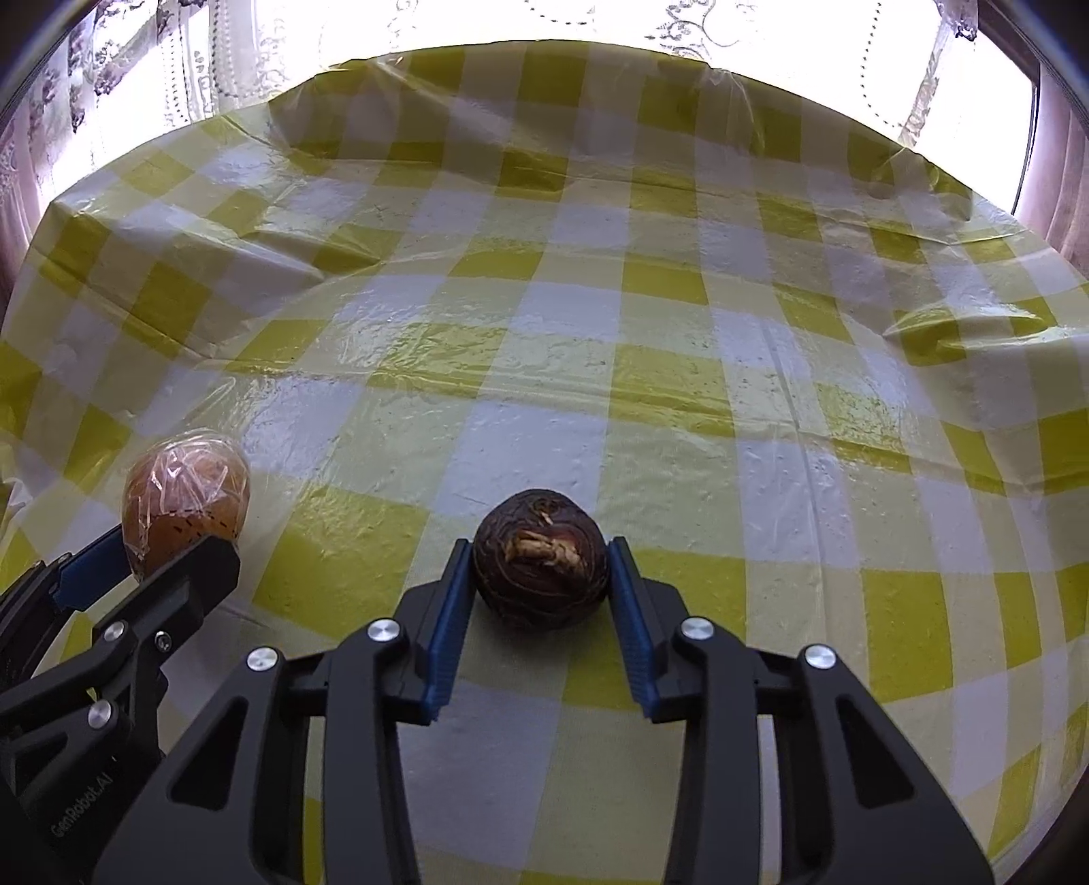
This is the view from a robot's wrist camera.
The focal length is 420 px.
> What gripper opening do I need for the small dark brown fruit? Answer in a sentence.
The physical width of the small dark brown fruit comes out to 0.036 metres.
